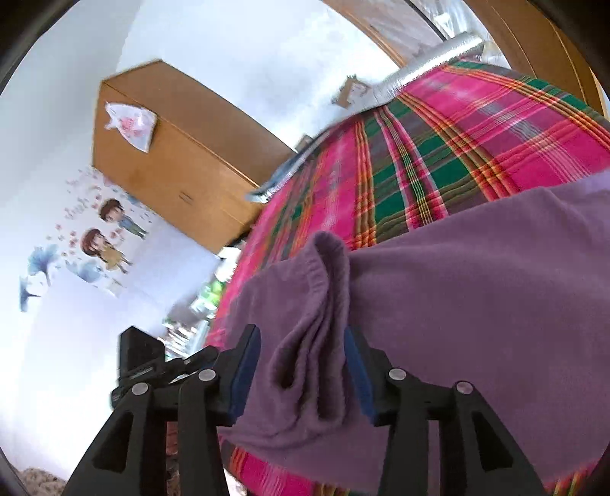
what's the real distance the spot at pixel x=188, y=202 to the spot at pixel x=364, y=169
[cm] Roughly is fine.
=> 136
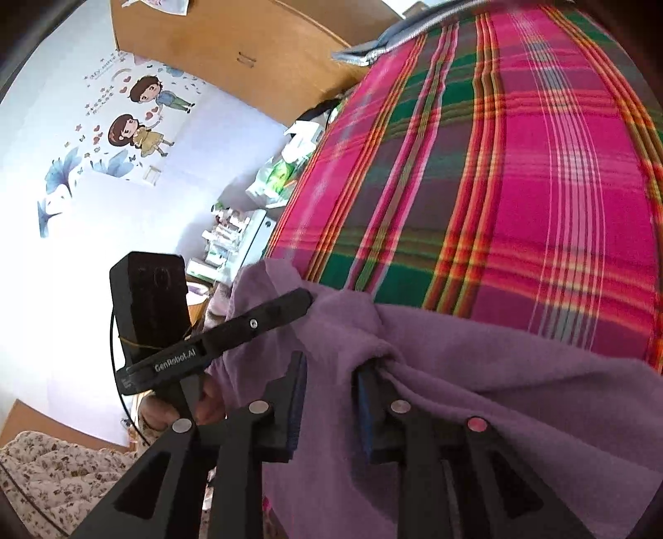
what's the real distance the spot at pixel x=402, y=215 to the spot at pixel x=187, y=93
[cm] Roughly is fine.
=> 163
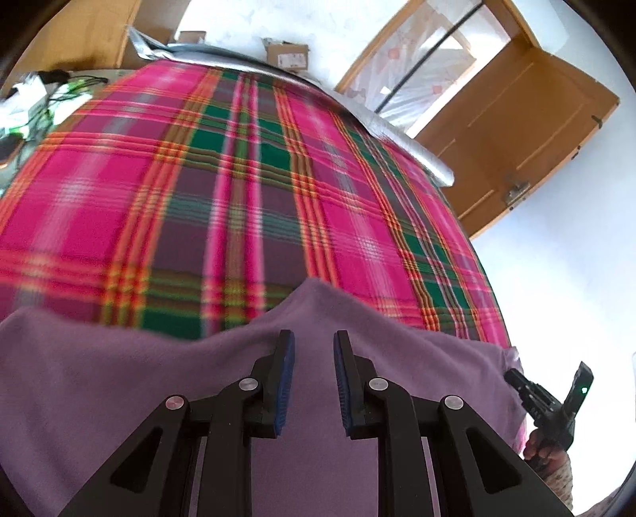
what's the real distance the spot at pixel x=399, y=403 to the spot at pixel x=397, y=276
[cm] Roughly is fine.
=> 20
